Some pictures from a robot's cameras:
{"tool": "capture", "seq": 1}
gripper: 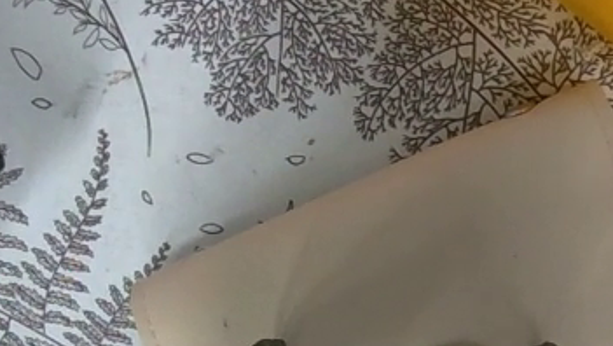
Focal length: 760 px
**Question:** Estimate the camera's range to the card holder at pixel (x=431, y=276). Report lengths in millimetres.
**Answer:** 145

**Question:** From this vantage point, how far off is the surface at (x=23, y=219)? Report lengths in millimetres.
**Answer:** 178

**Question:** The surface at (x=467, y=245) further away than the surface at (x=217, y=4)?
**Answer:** no

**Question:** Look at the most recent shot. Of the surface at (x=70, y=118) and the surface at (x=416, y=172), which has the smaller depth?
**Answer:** surface at (x=416, y=172)

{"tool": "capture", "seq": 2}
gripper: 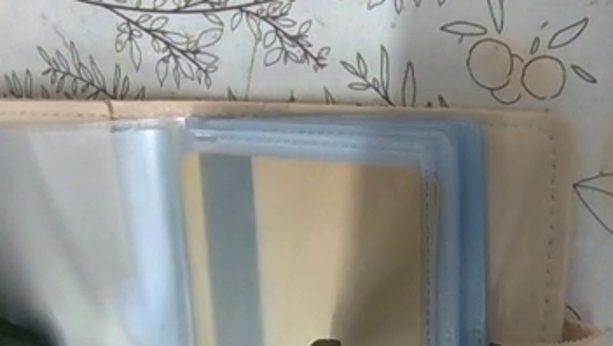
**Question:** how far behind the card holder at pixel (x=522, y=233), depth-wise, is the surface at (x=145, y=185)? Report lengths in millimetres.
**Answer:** 31

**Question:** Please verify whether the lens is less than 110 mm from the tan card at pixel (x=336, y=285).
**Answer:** no

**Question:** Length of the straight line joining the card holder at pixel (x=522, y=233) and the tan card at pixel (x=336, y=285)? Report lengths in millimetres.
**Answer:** 40

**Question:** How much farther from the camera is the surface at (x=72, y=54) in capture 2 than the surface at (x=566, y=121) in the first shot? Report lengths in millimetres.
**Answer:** 48

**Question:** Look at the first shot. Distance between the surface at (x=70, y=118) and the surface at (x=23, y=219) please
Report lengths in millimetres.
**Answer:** 25

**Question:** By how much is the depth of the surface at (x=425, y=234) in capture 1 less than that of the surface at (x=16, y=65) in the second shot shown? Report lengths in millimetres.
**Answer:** 50

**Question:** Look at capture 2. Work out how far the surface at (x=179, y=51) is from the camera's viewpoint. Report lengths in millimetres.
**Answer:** 175

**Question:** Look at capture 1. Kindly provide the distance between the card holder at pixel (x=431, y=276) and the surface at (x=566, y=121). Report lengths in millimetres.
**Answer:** 39

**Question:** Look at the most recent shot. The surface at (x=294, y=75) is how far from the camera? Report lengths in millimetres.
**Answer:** 163

